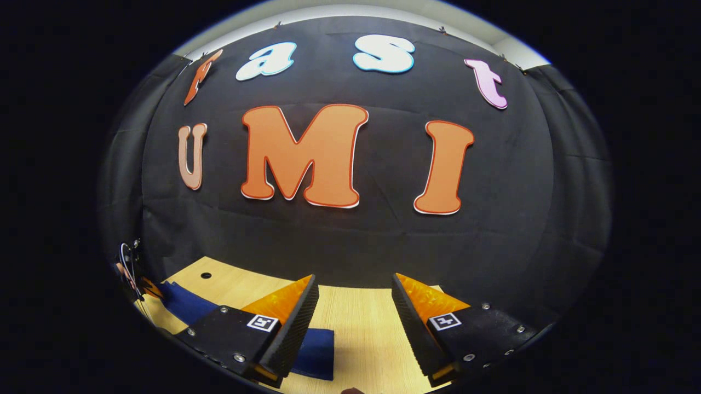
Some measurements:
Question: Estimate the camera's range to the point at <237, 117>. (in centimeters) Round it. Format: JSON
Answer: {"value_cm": 44}

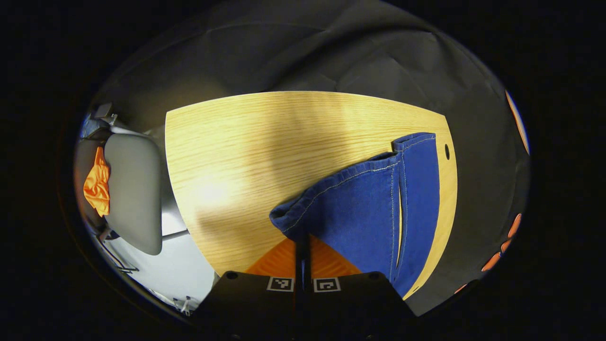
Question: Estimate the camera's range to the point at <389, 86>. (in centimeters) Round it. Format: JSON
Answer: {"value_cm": 49}

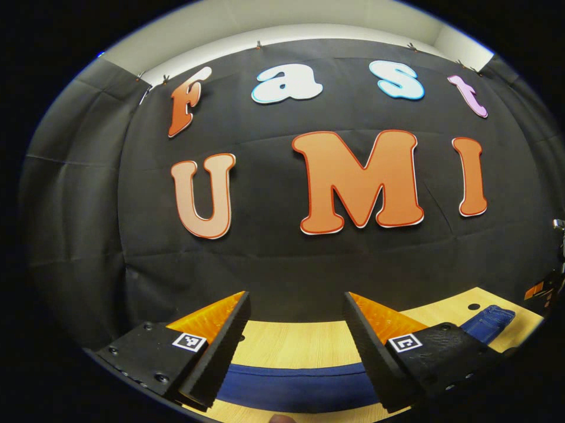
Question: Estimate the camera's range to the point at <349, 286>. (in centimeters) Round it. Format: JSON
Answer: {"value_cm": 53}

